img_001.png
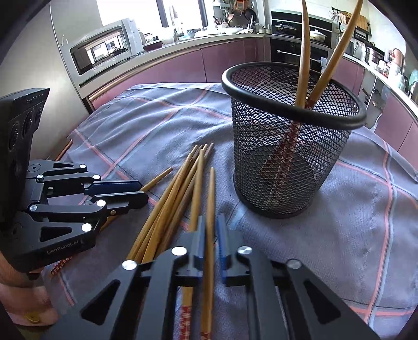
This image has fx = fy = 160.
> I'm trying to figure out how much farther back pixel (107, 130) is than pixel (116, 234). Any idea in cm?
Approximately 11.9 centimetres.
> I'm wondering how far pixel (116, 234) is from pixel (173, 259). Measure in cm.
Roughly 9.5 centimetres in a straight line.
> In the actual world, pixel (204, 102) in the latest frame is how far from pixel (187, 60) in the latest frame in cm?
I get 71.5 centimetres.
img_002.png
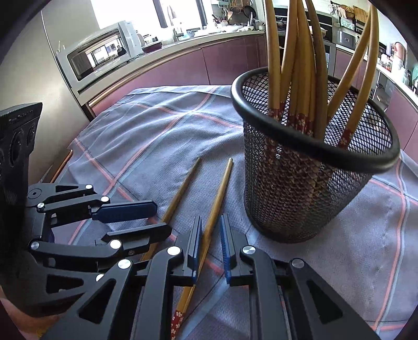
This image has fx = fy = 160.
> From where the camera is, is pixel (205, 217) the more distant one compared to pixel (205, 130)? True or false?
false
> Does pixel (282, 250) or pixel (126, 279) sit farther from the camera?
Pixel (282, 250).
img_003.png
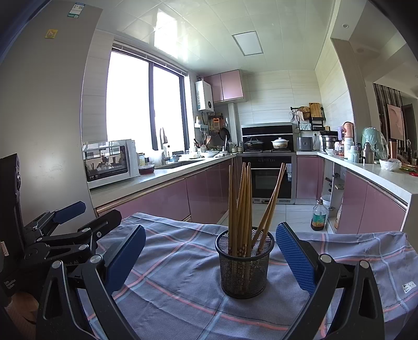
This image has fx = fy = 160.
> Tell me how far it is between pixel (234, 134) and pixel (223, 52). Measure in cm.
Roughly 145.8 centimetres.
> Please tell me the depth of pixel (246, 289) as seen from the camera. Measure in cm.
Looks like 20.3 centimetres.
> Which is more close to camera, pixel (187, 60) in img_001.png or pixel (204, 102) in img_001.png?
Pixel (204, 102) in img_001.png.
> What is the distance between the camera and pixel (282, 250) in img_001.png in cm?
Around 10.4 centimetres.
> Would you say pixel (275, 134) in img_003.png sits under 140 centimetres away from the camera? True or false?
false
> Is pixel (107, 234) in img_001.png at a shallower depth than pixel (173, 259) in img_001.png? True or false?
false
